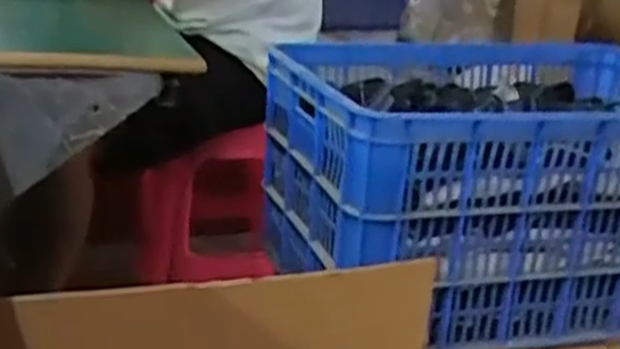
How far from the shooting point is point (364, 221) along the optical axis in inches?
35.51

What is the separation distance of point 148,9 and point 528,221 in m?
0.824

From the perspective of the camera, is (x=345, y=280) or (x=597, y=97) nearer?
(x=345, y=280)

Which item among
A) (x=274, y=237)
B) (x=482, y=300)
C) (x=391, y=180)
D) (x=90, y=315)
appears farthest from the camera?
(x=274, y=237)

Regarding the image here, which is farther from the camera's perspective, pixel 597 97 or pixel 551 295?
pixel 597 97

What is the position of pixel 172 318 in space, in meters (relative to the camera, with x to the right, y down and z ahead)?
(-0.120, 0.126, 0.736)

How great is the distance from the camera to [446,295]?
3.137 feet

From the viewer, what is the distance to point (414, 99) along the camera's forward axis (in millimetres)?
1106

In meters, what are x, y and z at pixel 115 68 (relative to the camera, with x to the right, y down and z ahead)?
(-0.209, -0.114, 0.919)

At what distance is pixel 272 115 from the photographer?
3.757 ft

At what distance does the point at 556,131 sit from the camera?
0.934 meters

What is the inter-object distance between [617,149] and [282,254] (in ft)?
1.455

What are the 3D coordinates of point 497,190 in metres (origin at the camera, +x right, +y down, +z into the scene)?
(0.207, 0.018, 0.943)

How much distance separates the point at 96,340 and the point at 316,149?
1.272 ft

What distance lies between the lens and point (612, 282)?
3.384ft

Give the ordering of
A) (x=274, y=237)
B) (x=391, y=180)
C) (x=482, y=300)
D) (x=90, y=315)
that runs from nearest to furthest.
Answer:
(x=90, y=315) → (x=391, y=180) → (x=482, y=300) → (x=274, y=237)

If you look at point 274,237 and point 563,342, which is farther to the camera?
point 274,237

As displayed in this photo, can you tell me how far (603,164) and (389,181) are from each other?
0.261 m

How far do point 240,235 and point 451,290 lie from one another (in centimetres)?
124.2

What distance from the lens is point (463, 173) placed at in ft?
3.005

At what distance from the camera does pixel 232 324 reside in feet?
2.467

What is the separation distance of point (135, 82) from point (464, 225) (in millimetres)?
397

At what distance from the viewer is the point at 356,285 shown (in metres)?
0.786
